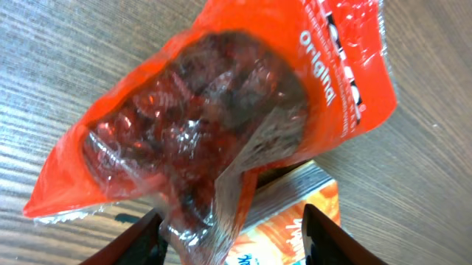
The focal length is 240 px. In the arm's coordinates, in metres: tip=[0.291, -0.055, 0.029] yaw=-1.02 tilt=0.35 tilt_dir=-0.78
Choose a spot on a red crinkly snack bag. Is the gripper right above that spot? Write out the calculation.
Red crinkly snack bag: pixel (262, 87)
Going straight down, the gripper lands at: (232, 216)
Offset right in the image ~ 0.011 m
Offset up in the image ~ 0.051 m
Image right, in the arm's axes = (cos(yaw), sin(yaw)) = (cos(-1.02), sin(-1.02)) = (0.523, -0.852)
Image up, in the arm's axes = (-sin(yaw), cos(yaw)) = (0.852, 0.523)
Move = offset right * image right + offset up * image up = 0.011 * (0.523, -0.852) + 0.051 * (0.852, 0.523) = (0.049, 0.017) m
New position = tip + move = (0.291, -0.055) + (0.049, 0.017) = (0.340, -0.038) m
Length of the move = sqrt(0.049**2 + 0.017**2) = 0.052 m
Lined up (within 0.02 m)? 0.052 >= 0.02, so no
